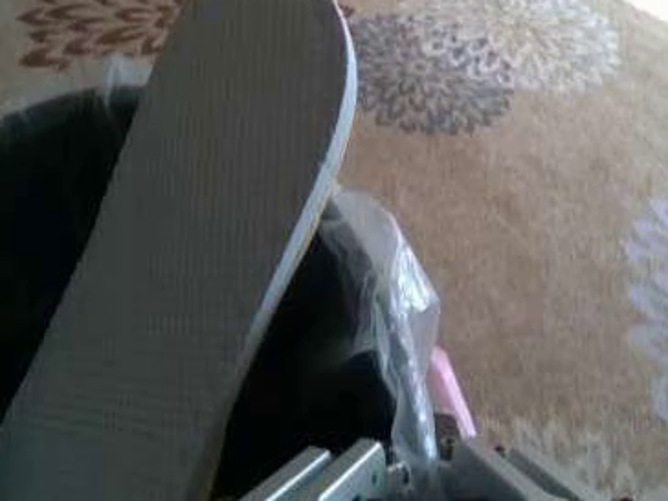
farthest of the grey slipper sole at (x=175, y=318) and the point at (x=101, y=123): the point at (x=101, y=123)
which farther the point at (x=122, y=169) vs the point at (x=522, y=151): the point at (x=522, y=151)
the point at (x=623, y=252) z-depth: 76.4 centimeters
the point at (x=558, y=318) vs the point at (x=87, y=481) closest: the point at (x=87, y=481)
depth of the point at (x=123, y=211): 20.0 centimeters
distance between the point at (x=623, y=252) and the grey slipper sole at (x=175, y=318): 72.3 centimeters
